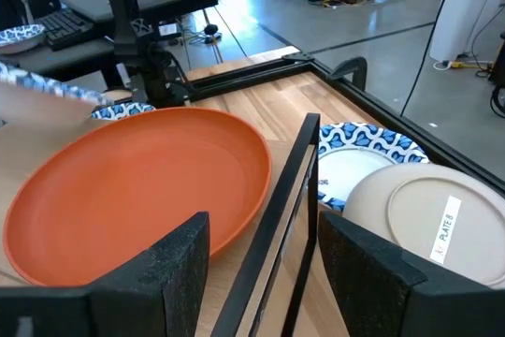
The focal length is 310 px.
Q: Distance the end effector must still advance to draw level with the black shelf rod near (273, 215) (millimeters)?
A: Approximately 63 millimeters.
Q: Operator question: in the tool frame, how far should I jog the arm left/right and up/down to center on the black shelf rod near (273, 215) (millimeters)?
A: Right by 9 millimeters / down by 33 millimeters.
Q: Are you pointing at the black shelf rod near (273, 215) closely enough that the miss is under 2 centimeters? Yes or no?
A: No.
